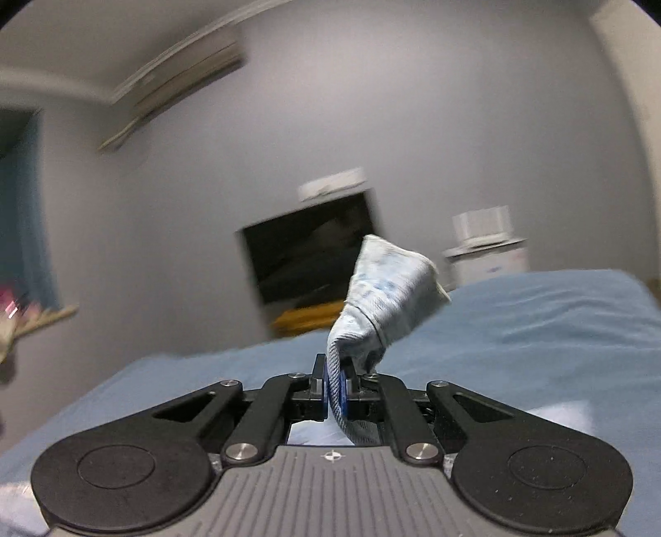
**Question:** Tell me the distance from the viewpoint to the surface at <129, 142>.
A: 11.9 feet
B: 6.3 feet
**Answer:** B

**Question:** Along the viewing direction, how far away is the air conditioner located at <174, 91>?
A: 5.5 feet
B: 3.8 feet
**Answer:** A

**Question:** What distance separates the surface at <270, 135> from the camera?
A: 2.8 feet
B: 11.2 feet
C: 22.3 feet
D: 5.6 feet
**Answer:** D

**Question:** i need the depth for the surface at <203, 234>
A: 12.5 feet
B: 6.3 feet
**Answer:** B

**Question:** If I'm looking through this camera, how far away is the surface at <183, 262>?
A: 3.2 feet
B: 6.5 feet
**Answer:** B

